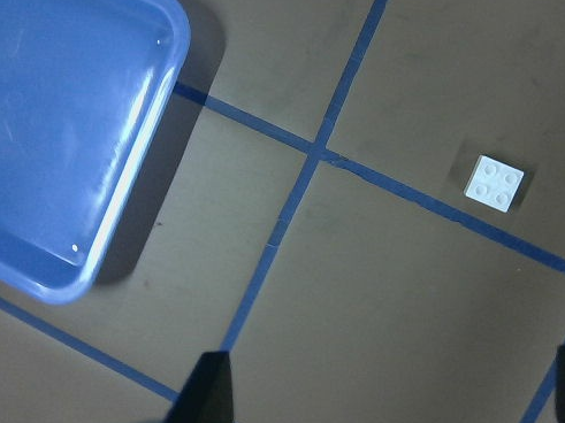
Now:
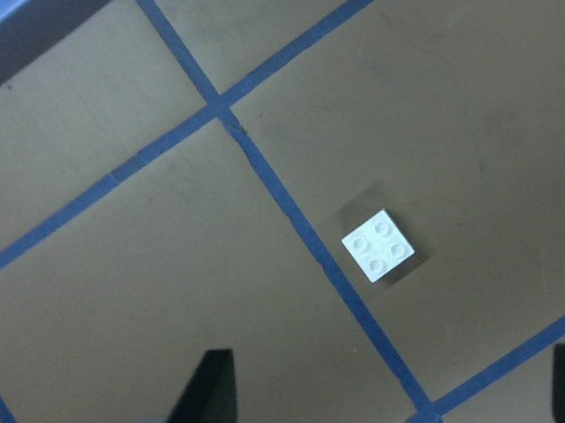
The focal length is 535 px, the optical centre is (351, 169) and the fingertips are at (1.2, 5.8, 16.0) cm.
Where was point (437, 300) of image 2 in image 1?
[560, 198]
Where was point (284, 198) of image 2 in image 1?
[403, 189]
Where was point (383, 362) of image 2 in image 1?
[546, 266]
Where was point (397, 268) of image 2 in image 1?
[517, 192]
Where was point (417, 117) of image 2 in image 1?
[466, 74]
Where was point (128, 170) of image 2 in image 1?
[279, 234]
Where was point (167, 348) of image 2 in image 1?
[381, 344]
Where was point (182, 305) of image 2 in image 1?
[373, 307]
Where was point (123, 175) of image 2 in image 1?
[277, 239]
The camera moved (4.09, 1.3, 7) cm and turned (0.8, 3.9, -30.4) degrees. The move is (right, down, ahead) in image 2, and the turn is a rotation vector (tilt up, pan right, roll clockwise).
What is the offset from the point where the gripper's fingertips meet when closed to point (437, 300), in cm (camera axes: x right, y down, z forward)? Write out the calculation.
Match in image 1: (560, 198)
Lens distortion: small
Corrected for the turn = (560, 198) rotated by (-0.8, -3.9, 30.4) degrees = (477, 295)
Parallax in x = 477 - 437 = 40 px
Pixels from centre = 477 - 351 = 126 px
Depth = (focal length * move right - pixels from centre * move ahead) / parallax = (535 * 4.09 - 126 * 7) / 40 = (2188.15 - 882) / 40 = 1306.15 / 40 = 32.7 cm
Right of the camera = (x - centre x) * depth / focal length = (437 - 351) * 32.7 / 535 = 5.3 cm
Down from the camera = (y - centre y) * depth / focal length = (300 - 169) * 32.7 / 535 = 8.0 cm
From the fingertips = (right, down, depth) - fingertips = (5.3, 8.0, 32.7) - (1.2, 5.8, 16.0) = (4.1, 2.2, 16.7) cm
Would closing now pinch that exact spot? no
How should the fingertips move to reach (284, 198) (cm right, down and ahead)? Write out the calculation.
Match in image 1: (403, 189)
Lens distortion: small
Corrected for the turn = (403, 189) rotated by (-0.8, -3.9, 30.4) degrees = (349, 210)
Parallax in x = 349 - 284 = 65 px
Pixels from centre = 349 - 351 = -2 px
Depth = (focal length * move right - pixels from centre * move ahead) / parallax = (535 * 4.09 - (-2) * 7) / 65 = (2188.15 - (-14)) / 65 = 2202.15 / 65 = 33.9 cm
Right of the camera = (x - centre x) * depth / focal length = (284 - 351) * 33.9 / 535 = -4.2 cm
Down from the camera = (y - centre y) * depth / focal length = (198 - 169) * 33.9 / 535 = 1.8 cm
From the fingertips = (right, down, depth) - fingertips = (-4.2, 1.8, 33.9) - (1.2, 5.8, 16.0) = (-5.4, -4.0, 17.9) cm
Would closing now pinch that exact spot? no
